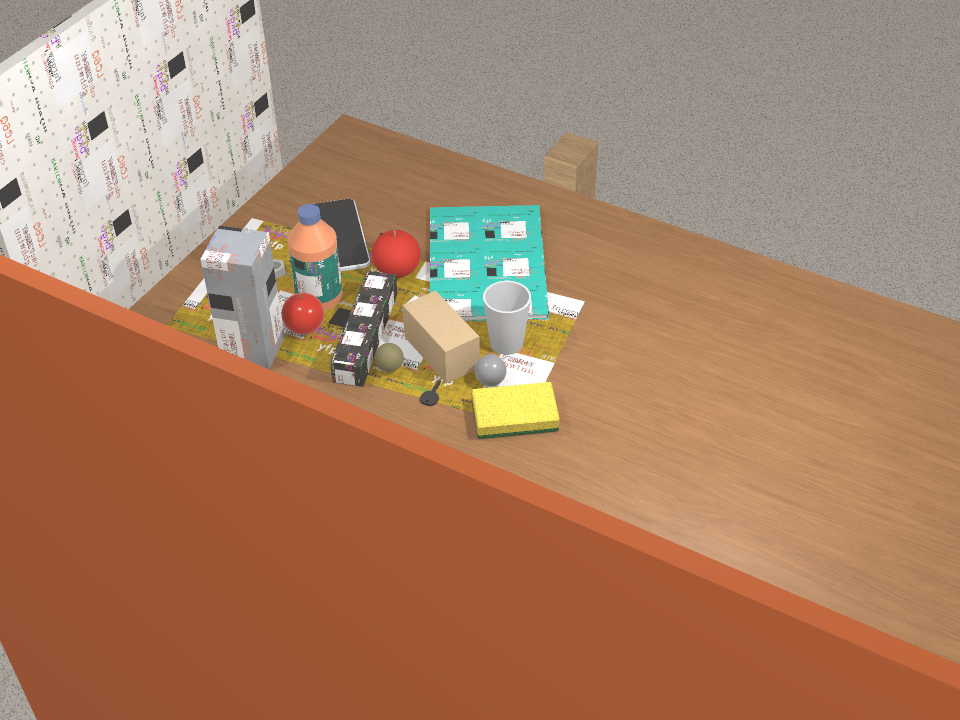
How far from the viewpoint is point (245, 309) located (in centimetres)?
177.7

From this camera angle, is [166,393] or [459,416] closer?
[166,393]

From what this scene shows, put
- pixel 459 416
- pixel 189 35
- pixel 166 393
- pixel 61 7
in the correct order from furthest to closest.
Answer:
1. pixel 61 7
2. pixel 189 35
3. pixel 459 416
4. pixel 166 393

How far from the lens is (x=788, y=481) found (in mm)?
1707

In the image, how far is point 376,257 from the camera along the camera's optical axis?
6.402 feet

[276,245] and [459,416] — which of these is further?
[276,245]

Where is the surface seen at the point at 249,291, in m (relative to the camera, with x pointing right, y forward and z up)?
(-0.298, 1.751, 0.089)

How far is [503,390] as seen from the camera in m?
1.79

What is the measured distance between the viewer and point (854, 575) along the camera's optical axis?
5.263 ft

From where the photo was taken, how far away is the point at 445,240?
6.657 ft

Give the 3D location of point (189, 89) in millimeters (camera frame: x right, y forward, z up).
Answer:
(-461, 2148, 430)

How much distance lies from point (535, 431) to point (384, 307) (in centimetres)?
29.3

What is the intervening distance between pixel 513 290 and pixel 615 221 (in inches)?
11.78

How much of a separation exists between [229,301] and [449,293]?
1.094ft

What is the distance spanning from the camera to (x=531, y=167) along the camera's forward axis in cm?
372.6

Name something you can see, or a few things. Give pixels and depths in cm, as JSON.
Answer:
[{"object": "ball", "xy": [389, 357], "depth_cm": 182.0}]

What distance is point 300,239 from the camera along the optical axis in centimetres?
185.8

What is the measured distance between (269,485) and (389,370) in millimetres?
575
